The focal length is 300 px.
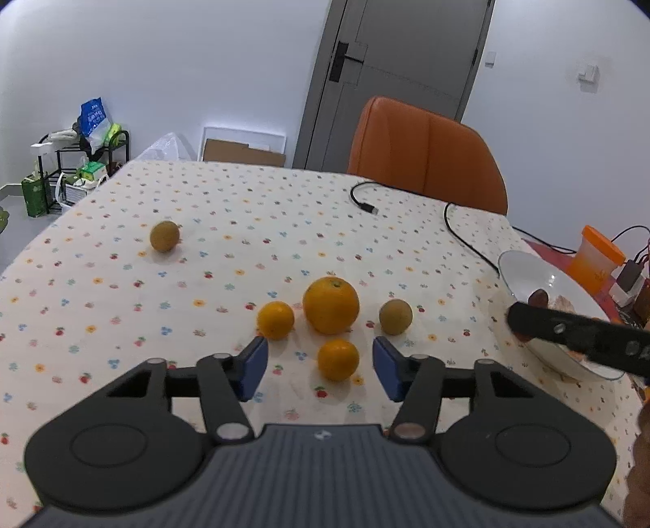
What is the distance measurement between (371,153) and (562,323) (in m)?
0.460

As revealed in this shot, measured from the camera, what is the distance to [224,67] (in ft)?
4.089

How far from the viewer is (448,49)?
4.065ft

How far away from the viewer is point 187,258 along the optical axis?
0.236m

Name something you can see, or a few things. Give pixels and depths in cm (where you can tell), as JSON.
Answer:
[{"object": "brownish-green round fruit", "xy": [395, 317], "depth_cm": 21.2}, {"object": "black cable", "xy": [475, 250]}, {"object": "smaller orange", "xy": [275, 319], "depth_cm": 18.3}, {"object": "orange-lidded cup", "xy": [594, 260]}, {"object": "table", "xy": [228, 227], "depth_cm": 28.6}, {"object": "orange chair", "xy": [427, 154], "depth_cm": 62.9}]

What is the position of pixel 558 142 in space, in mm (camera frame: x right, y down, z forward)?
(922, -500, 825)

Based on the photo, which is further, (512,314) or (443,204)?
(443,204)

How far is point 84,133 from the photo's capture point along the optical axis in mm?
1102

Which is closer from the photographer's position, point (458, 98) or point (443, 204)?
point (443, 204)

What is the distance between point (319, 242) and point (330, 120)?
1412 millimetres

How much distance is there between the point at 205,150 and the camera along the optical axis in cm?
145.0

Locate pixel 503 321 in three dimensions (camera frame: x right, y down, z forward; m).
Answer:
(0.182, 0.050, 0.261)

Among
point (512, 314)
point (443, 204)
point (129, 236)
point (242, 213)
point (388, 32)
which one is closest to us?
point (512, 314)

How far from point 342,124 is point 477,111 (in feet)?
2.527

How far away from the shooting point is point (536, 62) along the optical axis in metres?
0.849

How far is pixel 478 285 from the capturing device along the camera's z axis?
302 millimetres

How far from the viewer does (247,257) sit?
0.840ft

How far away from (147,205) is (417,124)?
0.561 m
